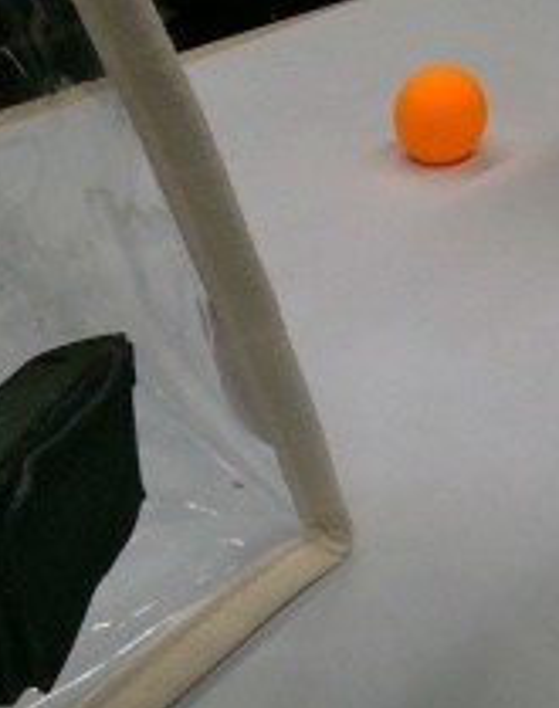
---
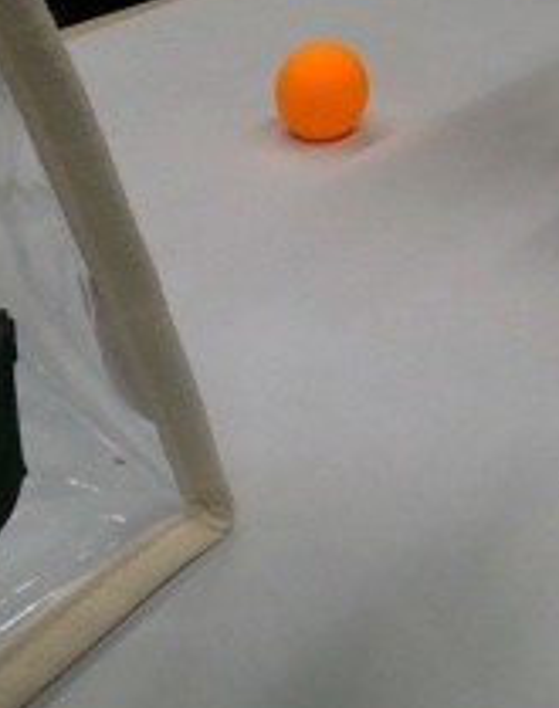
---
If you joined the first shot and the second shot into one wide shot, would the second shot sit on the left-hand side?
no
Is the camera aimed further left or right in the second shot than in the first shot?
right
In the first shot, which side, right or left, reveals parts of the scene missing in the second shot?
left
